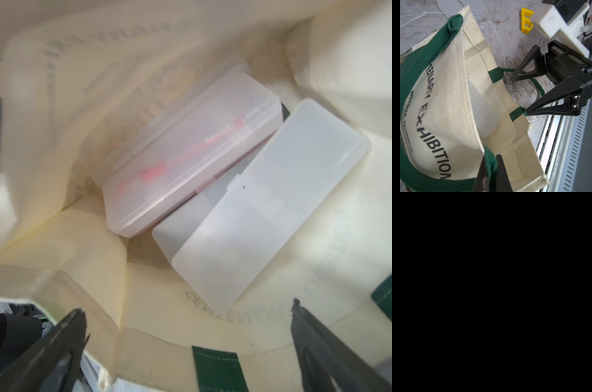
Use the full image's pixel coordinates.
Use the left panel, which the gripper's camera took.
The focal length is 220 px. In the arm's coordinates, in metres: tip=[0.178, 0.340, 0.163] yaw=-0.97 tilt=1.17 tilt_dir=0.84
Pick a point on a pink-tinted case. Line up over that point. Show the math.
Pink-tinted case: at (192, 149)
Where the gripper would land: (263, 346)
Gap right in the image ≈ -0.019 m
Gap up in the image ≈ 0.147 m
Image right, in the arm's axes = (cos(yaw), sin(yaw)) = (cos(-0.97), sin(-0.97)) = (0.565, -0.825)
Image up, in the arm's axes = (-sin(yaw), cos(yaw)) = (0.825, 0.565)
Move = gap right × image right + gap up × image up = -0.019 × (0.565, -0.825) + 0.147 × (0.825, 0.565) = (0.111, 0.099) m
New position = tip + move = (0.178, 0.340) + (0.111, 0.099) = (0.289, 0.439) m
Length of the move = √(0.111² + 0.099²) = 0.149 m
Lined up to begin with (within 0.02 m)? 0.149 ≥ 0.02, so no
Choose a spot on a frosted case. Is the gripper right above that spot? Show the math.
Frosted case: at (263, 203)
Where the gripper would land: (263, 346)
Gap right in the image ≈ 0.030 m
Gap up in the image ≈ 0.100 m
Image right, in the arm's axes = (cos(yaw), sin(yaw)) = (cos(-0.97), sin(-0.97)) = (0.565, -0.825)
Image up, in the arm's axes = (-sin(yaw), cos(yaw)) = (0.825, 0.565)
Move = gap right × image right + gap up × image up = 0.030 × (0.565, -0.825) + 0.100 × (0.825, 0.565) = (0.099, 0.032) m
New position = tip + move = (0.178, 0.340) + (0.099, 0.032) = (0.277, 0.372) m
Length of the move = √(0.099² + 0.032²) = 0.104 m
Lined up (within 0.02 m)? 0.104 ≥ 0.02, so no
